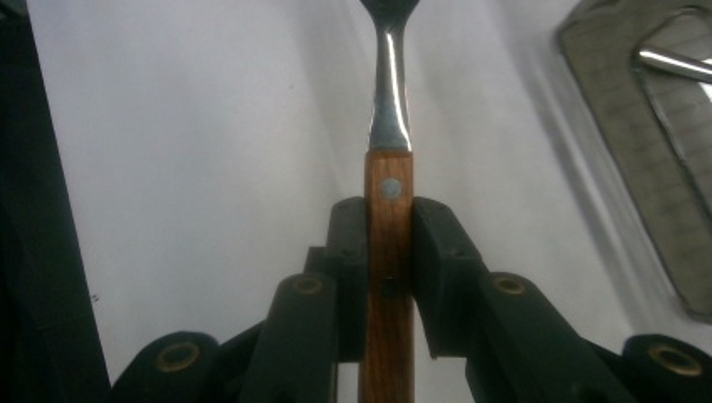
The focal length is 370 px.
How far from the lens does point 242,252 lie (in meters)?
0.16

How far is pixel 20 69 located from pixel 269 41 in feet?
0.38

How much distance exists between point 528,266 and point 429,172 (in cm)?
6.0

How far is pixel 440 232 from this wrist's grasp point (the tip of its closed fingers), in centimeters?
3.6

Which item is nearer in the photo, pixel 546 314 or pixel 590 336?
pixel 546 314

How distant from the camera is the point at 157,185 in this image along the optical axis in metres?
0.16

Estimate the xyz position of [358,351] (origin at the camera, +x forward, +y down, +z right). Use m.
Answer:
(0.071, 0.029, 0.001)

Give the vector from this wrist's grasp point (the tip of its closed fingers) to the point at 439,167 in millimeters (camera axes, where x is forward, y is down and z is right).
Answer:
(53, -22, 29)

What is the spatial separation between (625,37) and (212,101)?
0.17 metres

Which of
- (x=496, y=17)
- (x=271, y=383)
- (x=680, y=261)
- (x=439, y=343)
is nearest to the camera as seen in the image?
(x=271, y=383)

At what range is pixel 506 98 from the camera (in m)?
0.17

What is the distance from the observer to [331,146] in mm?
165

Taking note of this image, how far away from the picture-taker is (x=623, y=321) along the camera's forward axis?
15.8 cm

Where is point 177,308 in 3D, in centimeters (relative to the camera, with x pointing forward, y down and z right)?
(15.2, 4.5, -7.4)

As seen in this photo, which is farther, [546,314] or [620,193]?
[620,193]

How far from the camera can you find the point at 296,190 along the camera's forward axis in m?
0.16

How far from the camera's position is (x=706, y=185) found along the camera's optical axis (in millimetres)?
166

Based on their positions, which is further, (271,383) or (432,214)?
(432,214)

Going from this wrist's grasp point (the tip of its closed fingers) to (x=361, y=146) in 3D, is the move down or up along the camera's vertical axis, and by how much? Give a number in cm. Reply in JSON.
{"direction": "up", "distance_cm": 3.1}

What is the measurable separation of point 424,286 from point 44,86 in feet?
0.64

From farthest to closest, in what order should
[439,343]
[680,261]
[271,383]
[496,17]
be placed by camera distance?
1. [496,17]
2. [680,261]
3. [439,343]
4. [271,383]

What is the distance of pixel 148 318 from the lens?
150 millimetres

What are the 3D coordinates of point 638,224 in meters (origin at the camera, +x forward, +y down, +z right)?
(0.165, 0.010, 0.129)

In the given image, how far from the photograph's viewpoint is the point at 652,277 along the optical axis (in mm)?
161

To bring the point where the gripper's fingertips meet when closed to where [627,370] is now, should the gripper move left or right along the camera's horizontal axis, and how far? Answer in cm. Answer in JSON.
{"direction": "right", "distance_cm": 3.2}

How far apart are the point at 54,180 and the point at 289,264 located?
0.12 m

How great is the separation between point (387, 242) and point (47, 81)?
0.18 m
